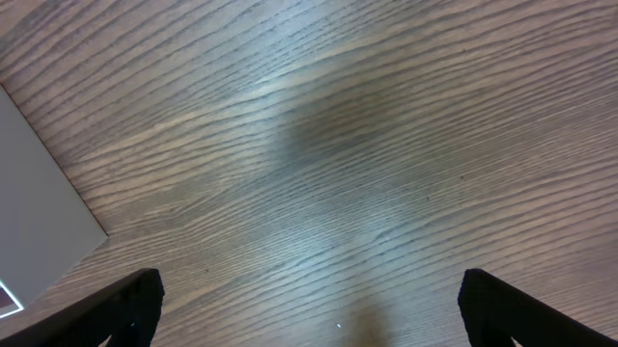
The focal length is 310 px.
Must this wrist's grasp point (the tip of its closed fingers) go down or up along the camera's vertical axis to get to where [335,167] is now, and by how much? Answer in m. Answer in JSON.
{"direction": "up", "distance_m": 0.039}

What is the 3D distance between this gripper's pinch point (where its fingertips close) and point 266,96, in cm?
18.5

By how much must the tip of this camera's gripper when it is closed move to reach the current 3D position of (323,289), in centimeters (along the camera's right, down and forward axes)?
(1.8, 8.3, 21.8)

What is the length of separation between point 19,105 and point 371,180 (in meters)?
0.30

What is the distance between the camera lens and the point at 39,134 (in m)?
0.27

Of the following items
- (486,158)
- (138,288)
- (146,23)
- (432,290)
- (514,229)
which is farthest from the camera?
(432,290)

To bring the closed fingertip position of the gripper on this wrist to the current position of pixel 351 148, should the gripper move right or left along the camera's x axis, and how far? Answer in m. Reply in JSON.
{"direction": "right", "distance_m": 0.038}

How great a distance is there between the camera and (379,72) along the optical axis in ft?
0.79

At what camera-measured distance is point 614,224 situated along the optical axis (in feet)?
0.91

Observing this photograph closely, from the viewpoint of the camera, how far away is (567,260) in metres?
0.29

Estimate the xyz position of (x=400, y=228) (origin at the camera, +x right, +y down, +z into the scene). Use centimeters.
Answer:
(8.6, 5.2, 28.6)

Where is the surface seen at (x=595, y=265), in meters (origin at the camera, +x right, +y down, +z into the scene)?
(0.273, 0.088, 0.294)

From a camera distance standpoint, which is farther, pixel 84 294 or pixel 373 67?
pixel 84 294

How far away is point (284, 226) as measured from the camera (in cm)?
28.9

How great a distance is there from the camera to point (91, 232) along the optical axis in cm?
28.1

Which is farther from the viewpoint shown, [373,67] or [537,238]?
[537,238]

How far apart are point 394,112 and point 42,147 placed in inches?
11.74

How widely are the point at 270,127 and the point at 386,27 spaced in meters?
0.12

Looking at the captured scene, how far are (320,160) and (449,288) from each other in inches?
7.28

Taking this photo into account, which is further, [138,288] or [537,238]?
[537,238]

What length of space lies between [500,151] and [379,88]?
11.7 centimetres

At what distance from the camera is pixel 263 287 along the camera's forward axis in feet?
1.03

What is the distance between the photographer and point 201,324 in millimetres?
333

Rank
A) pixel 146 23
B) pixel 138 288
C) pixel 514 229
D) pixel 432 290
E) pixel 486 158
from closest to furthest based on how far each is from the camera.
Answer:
pixel 138 288 < pixel 146 23 < pixel 486 158 < pixel 514 229 < pixel 432 290

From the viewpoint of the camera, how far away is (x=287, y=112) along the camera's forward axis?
254mm

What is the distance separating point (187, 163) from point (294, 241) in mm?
119

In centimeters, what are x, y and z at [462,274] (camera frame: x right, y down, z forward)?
(15.1, 9.9, 30.1)
